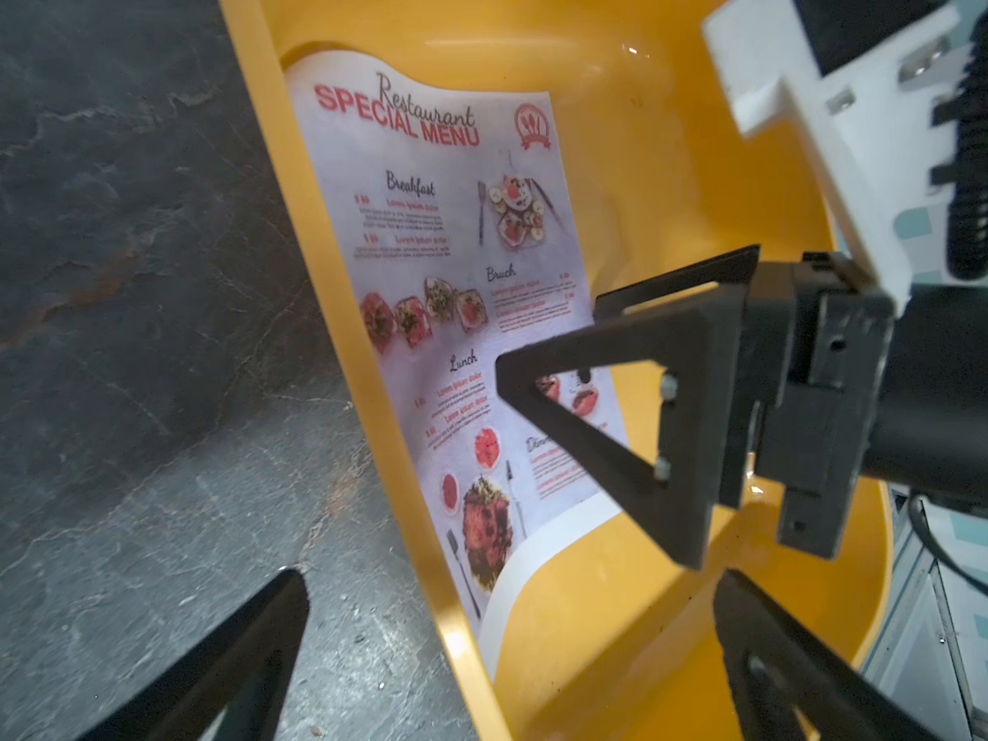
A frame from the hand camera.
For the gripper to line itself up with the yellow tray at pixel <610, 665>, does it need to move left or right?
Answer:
Right.
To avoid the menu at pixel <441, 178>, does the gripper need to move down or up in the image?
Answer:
Down.
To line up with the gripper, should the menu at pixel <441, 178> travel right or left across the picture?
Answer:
Right.
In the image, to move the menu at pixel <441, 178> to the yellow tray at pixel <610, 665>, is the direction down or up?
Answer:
Down.
